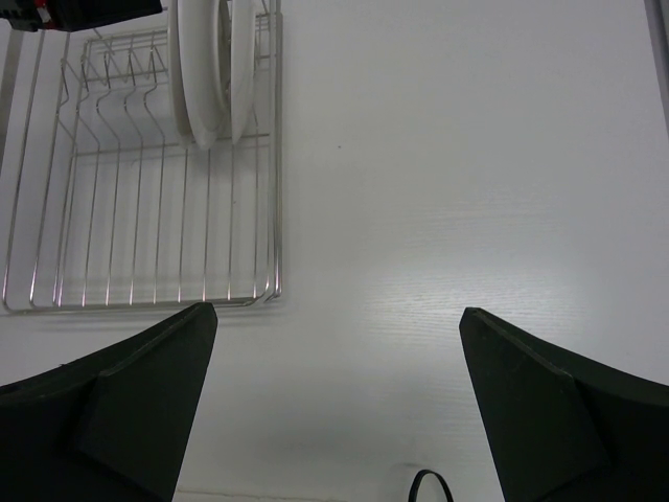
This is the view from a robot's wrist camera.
Prompt: I want to know how far the surface at (323, 251) is from the camera. (in centimeters)
Response: 46.5 centimeters

Prompt: Can you see whether the surface at (213, 83) or the surface at (259, 41) is farther from the camera?
Response: the surface at (259, 41)

Prompt: What is the distance between the camera and the surface at (283, 256) (centimeters)?
Response: 47.0 centimeters

Prompt: What's the depth to the surface at (481, 297) (centimeters)?
Response: 43.2 centimeters

